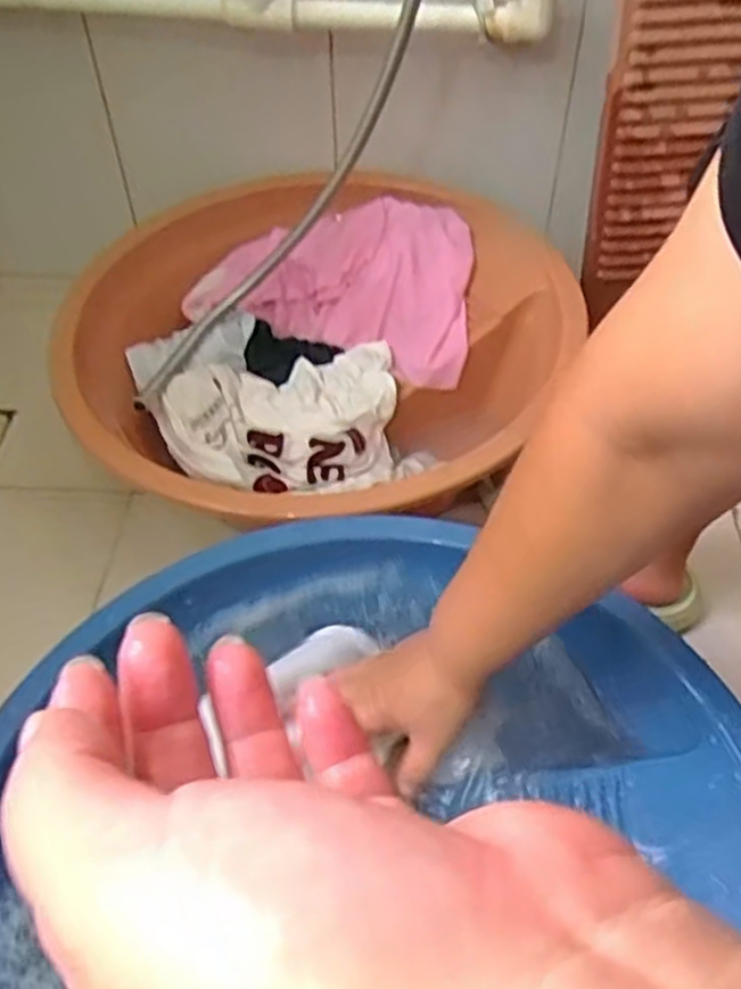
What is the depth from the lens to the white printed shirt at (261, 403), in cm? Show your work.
Opposite edges: (132, 381), (397, 381)
True span across the view ≈ 26.2 cm
Span in the image = 397 - 132 = 265 px
Focal length ≈ 820 px
Depth = focal length * true span / span in the image = 820 * 26.2 / 265 = 81.1 cm
